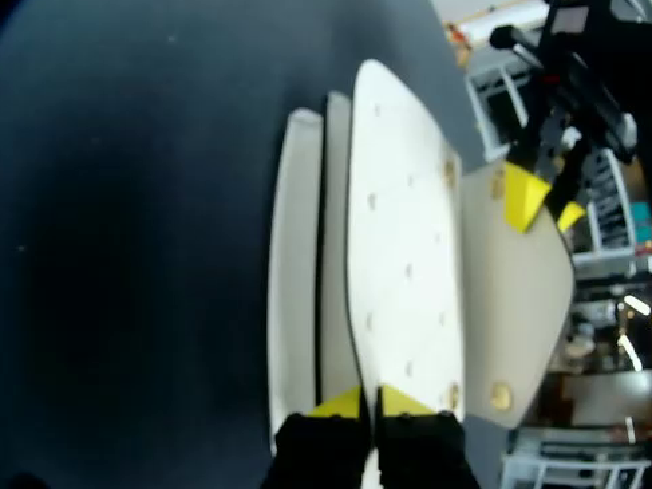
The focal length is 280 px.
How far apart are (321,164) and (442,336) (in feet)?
0.40

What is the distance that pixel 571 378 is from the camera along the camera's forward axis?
7.961ft

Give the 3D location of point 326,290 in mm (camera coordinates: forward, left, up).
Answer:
(151, 0, -24)

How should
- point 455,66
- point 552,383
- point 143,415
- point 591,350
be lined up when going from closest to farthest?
point 143,415
point 455,66
point 591,350
point 552,383

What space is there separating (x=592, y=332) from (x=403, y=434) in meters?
4.14

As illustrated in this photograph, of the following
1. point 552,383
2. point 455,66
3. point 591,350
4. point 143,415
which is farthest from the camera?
point 552,383

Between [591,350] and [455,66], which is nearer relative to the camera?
[455,66]

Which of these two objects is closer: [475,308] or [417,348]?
[417,348]

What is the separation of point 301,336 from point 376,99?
0.407 ft

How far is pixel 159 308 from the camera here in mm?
103

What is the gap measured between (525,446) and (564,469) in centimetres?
57.1

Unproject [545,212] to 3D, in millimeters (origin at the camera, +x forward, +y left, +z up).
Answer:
(131, -126, 23)

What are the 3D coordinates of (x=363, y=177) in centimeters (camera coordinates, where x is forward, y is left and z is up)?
(11.1, -1.4, 2.7)

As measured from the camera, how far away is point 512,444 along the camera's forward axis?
2044 millimetres

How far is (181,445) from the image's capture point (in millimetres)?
91

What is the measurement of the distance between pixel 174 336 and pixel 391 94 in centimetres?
15.8

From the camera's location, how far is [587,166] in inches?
5.09

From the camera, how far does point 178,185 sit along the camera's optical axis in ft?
0.39

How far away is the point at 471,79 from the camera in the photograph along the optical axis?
9.194ft

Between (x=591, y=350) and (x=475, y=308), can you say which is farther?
(x=591, y=350)

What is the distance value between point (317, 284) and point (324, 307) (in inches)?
0.50

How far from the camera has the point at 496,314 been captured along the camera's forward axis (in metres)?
0.15

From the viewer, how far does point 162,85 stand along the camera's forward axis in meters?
0.12
